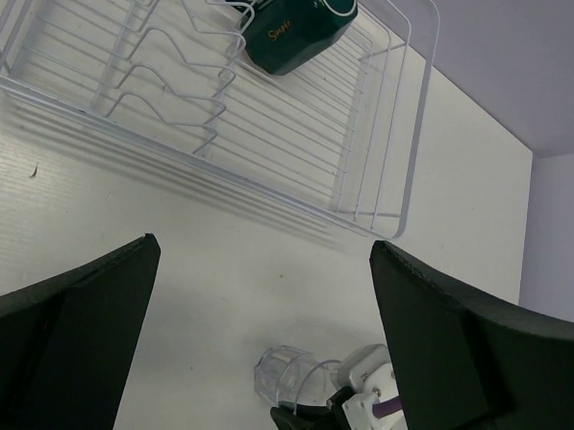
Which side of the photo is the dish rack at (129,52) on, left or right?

left

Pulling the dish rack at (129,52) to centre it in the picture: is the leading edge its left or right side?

right

